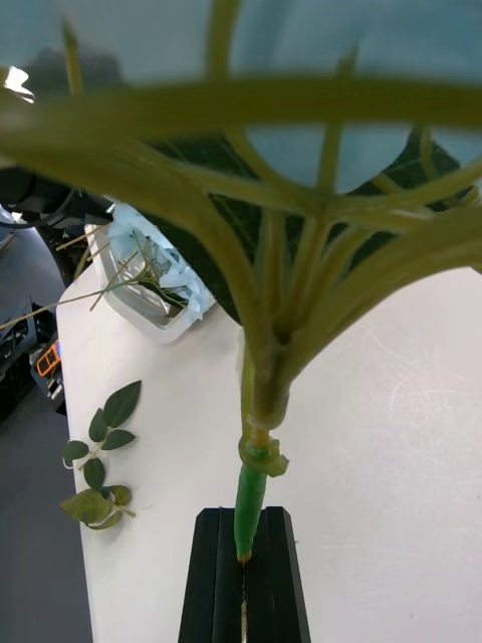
Prompt: How long is the big dark green leaf near [121, 405] in reality? Reply in plain English.
Response: Roughly 70 millimetres at its longest.

